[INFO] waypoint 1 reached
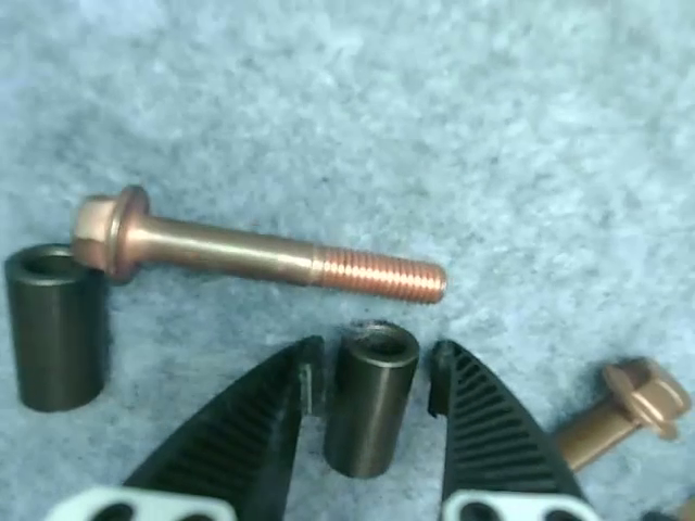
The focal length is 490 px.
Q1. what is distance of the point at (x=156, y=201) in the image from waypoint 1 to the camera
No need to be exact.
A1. Measured from the camera, the point at (x=156, y=201) in the image from waypoint 1 is 11 cm away.

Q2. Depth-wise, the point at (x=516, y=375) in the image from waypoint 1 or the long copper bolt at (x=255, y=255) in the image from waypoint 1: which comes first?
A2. The nearer to the camera, of the point at (x=516, y=375) in the image from waypoint 1 and the long copper bolt at (x=255, y=255) in the image from waypoint 1, is the long copper bolt at (x=255, y=255) in the image from waypoint 1.

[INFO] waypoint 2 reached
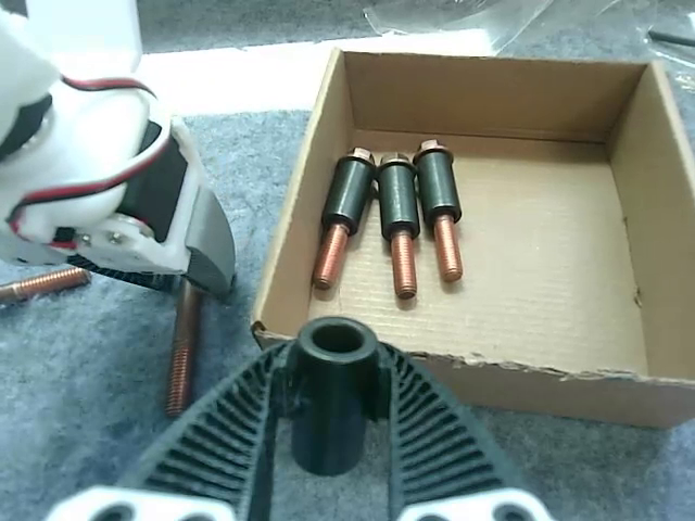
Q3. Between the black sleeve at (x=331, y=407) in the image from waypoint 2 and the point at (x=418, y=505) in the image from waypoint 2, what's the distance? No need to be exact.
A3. Measured in 3D, the distance from the black sleeve at (x=331, y=407) in the image from waypoint 2 to the point at (x=418, y=505) in the image from waypoint 2 is 4 cm.

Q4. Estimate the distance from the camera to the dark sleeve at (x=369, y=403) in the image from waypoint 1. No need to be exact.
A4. The depth at the dark sleeve at (x=369, y=403) in the image from waypoint 1 is 11 cm.

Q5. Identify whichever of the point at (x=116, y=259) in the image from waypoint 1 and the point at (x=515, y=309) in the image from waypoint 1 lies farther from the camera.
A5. From the camera's viewpoint, the farther of the point at (x=116, y=259) in the image from waypoint 1 and the point at (x=515, y=309) in the image from waypoint 1 is the point at (x=515, y=309) in the image from waypoint 1.

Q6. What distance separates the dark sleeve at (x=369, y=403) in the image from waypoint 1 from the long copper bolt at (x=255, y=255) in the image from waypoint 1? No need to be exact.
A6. Measured in 3D, the distance from the dark sleeve at (x=369, y=403) in the image from waypoint 1 to the long copper bolt at (x=255, y=255) in the image from waypoint 1 is 4 cm.

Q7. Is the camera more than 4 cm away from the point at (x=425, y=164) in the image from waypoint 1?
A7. Yes.

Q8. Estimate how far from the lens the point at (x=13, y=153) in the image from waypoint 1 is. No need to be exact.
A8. The z-distance from the camera to the point at (x=13, y=153) in the image from waypoint 1 is 10 cm.

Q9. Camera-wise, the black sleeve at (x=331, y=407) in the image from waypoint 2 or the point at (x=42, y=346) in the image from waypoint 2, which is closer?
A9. Of the black sleeve at (x=331, y=407) in the image from waypoint 2 and the point at (x=42, y=346) in the image from waypoint 2, the camera is closer to the black sleeve at (x=331, y=407) in the image from waypoint 2.

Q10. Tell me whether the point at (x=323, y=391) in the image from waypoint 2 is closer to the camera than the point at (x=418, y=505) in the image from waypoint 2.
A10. No.

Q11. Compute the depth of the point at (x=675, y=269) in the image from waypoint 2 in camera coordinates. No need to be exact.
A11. The point at (x=675, y=269) in the image from waypoint 2 lies at roughly 19 cm from the camera.

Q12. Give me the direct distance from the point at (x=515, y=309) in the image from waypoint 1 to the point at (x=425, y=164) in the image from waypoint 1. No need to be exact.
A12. Taking depth into account, the point at (x=515, y=309) in the image from waypoint 1 and the point at (x=425, y=164) in the image from waypoint 1 are 4 cm apart.

